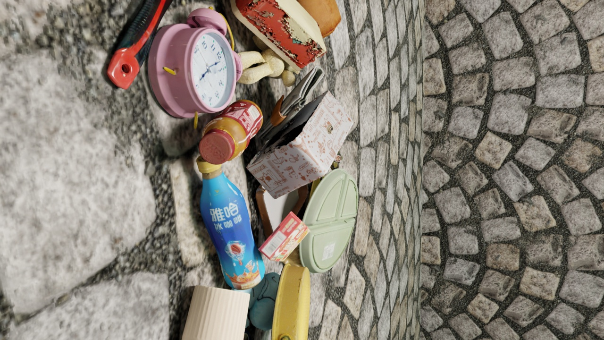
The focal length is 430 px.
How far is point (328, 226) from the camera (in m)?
0.898
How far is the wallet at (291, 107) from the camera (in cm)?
74.3
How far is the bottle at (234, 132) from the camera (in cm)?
58.3
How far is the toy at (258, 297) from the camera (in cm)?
74.6
